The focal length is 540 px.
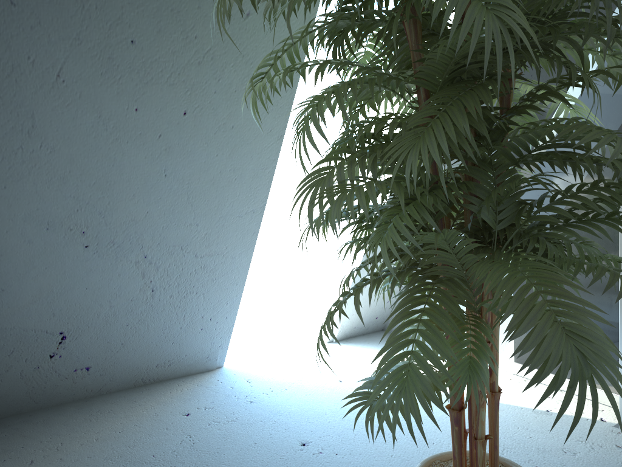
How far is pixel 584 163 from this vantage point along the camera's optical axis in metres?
1.09

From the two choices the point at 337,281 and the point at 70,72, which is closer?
the point at 70,72

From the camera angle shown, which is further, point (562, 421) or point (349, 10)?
point (562, 421)

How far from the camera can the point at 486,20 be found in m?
0.77

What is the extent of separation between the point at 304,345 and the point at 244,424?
1.05m

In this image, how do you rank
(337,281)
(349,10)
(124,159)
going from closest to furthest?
(349,10), (124,159), (337,281)

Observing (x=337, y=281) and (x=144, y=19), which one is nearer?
(x=144, y=19)

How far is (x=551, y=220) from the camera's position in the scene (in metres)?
1.00

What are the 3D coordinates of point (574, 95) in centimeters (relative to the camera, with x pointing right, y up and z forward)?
(108, 57, 221)

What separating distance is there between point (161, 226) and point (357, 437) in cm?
111

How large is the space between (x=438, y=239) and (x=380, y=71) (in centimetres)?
38

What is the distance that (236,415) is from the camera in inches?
91.2

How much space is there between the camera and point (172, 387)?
2.68m

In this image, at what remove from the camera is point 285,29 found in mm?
1797

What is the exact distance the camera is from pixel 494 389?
4.06ft

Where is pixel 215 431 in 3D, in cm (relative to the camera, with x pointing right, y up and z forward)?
(-39, -80, 217)

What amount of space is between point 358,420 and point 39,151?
1550mm

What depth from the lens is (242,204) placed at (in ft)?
7.29

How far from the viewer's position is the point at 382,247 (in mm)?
1040

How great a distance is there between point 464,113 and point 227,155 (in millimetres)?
1206

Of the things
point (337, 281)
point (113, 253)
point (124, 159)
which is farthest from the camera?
point (337, 281)

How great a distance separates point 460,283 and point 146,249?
4.64 ft

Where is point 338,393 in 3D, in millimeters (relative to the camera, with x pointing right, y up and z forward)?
(128, -738, 2495)
